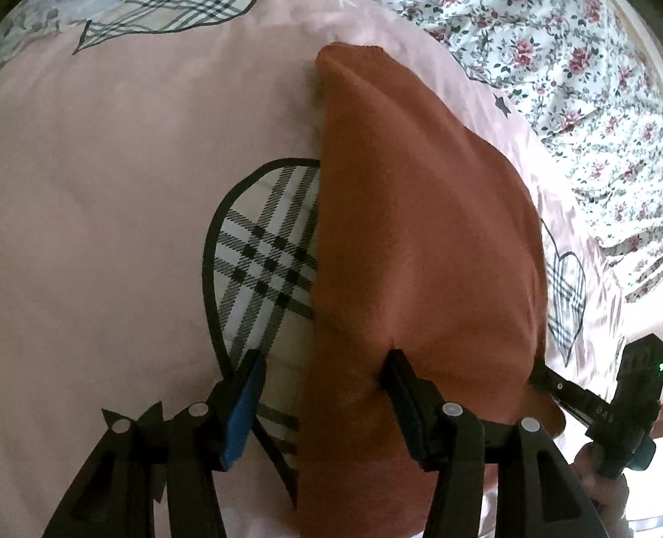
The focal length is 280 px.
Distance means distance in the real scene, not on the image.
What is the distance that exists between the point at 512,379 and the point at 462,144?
0.622 ft

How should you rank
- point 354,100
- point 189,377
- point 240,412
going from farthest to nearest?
point 354,100, point 189,377, point 240,412

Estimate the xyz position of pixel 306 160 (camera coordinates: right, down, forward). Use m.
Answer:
(-0.015, -0.067, 0.164)

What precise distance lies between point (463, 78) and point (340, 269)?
366mm

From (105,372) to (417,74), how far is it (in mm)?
364

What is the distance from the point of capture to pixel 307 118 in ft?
0.568

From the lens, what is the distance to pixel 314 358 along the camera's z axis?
0.121 m

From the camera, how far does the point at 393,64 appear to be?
179mm

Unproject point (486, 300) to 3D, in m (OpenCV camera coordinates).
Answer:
(0.101, 0.019, 0.160)

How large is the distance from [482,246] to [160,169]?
0.201m

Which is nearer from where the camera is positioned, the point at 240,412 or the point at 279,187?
the point at 240,412

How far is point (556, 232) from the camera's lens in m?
0.335

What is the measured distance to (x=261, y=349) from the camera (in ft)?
0.403

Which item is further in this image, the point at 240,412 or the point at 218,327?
the point at 218,327

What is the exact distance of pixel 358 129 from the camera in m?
0.136

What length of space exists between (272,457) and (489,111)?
44.2cm

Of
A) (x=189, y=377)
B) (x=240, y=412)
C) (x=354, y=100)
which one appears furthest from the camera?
(x=354, y=100)

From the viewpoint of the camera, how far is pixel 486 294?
16.1cm

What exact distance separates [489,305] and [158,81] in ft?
0.892

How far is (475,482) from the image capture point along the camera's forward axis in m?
0.044

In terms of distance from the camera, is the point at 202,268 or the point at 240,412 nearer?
the point at 240,412

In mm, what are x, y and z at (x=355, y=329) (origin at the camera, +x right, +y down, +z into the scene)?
(10, 25, 115)

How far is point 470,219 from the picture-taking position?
0.544 ft
